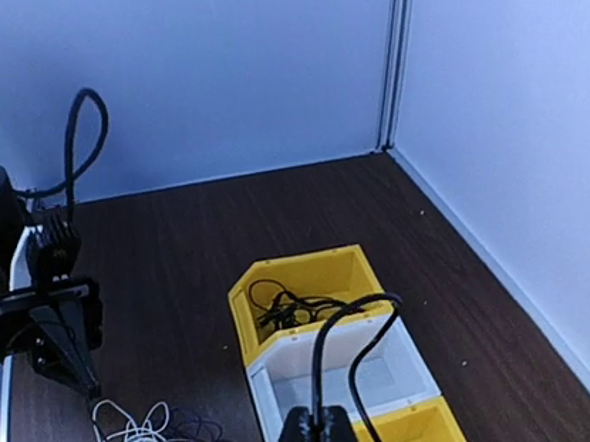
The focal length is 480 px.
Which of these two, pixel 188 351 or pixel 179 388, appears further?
pixel 188 351

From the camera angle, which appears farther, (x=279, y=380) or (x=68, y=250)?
(x=279, y=380)

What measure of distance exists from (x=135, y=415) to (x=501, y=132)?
63.0cm

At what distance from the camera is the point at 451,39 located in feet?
2.402

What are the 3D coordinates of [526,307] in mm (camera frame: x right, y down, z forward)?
(345, 136, 662)

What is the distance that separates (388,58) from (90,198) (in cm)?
64.6

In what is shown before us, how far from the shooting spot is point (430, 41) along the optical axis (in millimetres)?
795

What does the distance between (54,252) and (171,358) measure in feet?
1.002

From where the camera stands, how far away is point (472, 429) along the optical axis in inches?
19.92

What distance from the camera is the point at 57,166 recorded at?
0.820m

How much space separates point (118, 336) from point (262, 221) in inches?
11.97

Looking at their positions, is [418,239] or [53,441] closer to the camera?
[53,441]

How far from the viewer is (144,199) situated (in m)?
0.827

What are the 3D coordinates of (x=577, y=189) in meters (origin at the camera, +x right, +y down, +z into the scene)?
(0.363, -0.033, 0.546)

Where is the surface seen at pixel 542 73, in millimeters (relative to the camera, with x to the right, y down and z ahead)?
(329, -190, 560)

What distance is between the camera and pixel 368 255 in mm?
735

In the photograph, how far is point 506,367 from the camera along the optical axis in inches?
22.47

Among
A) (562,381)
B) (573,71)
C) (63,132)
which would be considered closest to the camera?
(573,71)

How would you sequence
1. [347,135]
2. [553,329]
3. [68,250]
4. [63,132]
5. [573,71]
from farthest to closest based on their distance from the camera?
[347,135], [63,132], [553,329], [573,71], [68,250]

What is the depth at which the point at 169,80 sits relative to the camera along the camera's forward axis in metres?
0.793

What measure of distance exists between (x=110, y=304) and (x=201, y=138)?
37.6 centimetres

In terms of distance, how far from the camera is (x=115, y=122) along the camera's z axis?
0.808m

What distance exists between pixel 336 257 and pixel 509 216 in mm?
286
